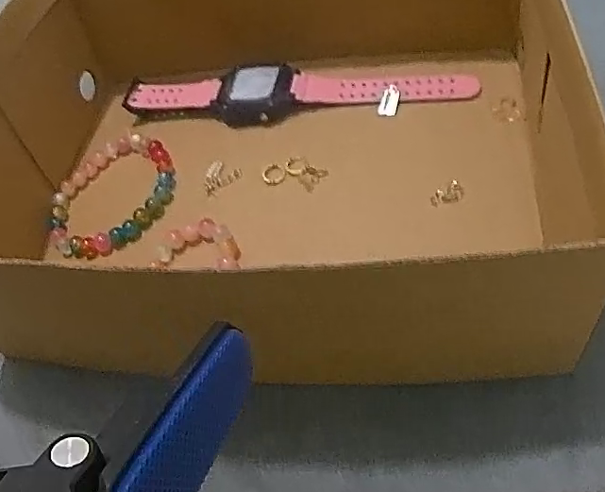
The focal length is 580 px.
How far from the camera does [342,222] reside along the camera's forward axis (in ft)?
0.939

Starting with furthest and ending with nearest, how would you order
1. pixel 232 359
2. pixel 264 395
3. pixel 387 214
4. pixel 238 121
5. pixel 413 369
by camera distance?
1. pixel 238 121
2. pixel 387 214
3. pixel 264 395
4. pixel 413 369
5. pixel 232 359

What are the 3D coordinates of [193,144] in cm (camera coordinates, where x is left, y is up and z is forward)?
(6.7, 5.8, 33.9)

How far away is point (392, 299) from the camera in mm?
159

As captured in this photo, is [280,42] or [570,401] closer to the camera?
[570,401]

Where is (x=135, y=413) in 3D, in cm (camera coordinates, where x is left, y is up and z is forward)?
(2.9, -2.7, 9.2)

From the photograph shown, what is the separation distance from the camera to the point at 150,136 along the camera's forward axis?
35.3 cm

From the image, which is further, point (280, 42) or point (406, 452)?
point (280, 42)

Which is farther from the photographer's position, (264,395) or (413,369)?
(264,395)

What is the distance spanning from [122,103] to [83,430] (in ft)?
0.644

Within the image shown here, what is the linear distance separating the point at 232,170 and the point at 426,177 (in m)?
0.107

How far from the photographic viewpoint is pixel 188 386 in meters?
0.098

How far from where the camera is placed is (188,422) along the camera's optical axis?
0.095 meters

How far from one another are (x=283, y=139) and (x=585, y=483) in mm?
232

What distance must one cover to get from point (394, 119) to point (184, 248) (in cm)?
13.4

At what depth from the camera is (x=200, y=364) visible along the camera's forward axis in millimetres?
104

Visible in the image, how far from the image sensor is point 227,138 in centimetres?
33.4

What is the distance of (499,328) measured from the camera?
6.83 inches

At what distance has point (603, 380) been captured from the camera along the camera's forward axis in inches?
8.27

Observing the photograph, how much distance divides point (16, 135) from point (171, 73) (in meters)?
0.119

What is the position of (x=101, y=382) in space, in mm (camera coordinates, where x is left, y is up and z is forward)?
(103, -68, 272)

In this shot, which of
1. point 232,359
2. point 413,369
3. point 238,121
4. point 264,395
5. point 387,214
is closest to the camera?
point 232,359

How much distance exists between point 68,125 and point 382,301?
273 mm
